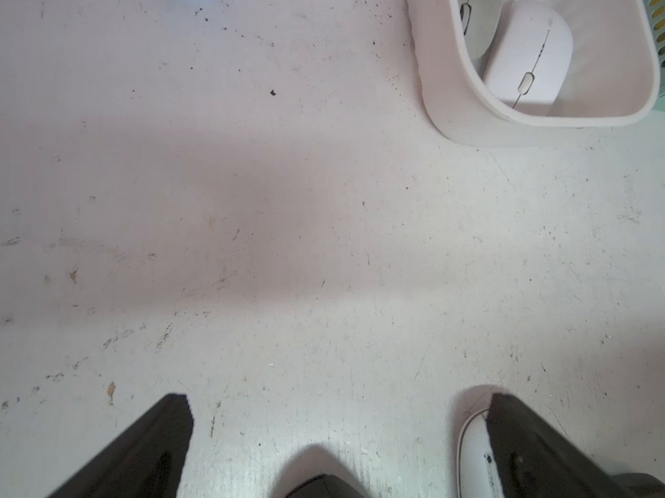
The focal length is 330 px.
Question: How far off is the spot at (548, 312) from whoever took this picture, in centimeters?
Answer: About 24.9 cm

Question: The spot at (165, 143): less than 40 cm from camera?
Answer: Yes

Question: How far does the camera sit from the spot at (577, 352), in centimeters?
Answer: About 25.0 cm

